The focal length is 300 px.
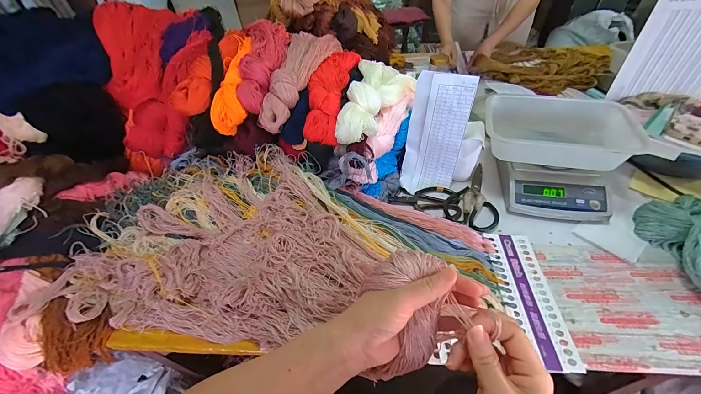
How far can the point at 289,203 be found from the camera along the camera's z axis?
59.7 centimetres

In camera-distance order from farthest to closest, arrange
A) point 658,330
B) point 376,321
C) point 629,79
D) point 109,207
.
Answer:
point 629,79
point 109,207
point 658,330
point 376,321

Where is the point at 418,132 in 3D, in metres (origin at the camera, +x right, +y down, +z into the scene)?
(0.154, -0.146, 0.674)

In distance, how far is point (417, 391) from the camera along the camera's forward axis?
0.946m

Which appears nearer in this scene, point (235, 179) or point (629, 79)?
point (235, 179)

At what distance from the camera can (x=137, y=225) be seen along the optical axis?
607 mm

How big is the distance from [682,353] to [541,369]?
14.57 inches

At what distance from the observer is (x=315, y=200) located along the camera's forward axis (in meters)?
0.604

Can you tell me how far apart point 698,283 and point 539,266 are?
0.220 metres

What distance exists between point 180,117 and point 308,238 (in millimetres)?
388

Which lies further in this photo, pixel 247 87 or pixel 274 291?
pixel 247 87

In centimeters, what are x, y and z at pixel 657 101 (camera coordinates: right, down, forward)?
(75.8, -23.6, 73.4)

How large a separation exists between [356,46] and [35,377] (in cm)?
106.3

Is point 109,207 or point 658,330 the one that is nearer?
point 658,330

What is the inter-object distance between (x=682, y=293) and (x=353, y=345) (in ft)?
1.909

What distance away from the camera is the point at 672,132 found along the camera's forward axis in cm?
62.4

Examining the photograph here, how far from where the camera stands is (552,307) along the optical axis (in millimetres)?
485

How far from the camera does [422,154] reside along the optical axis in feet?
2.286

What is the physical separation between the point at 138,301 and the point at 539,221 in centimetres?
79.4

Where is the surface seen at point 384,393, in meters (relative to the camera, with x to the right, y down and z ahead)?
(0.106, 0.619, 0.935)

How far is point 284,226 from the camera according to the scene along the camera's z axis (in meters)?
0.545

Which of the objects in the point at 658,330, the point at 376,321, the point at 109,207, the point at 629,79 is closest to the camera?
the point at 376,321

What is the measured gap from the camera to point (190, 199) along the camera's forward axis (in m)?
0.626
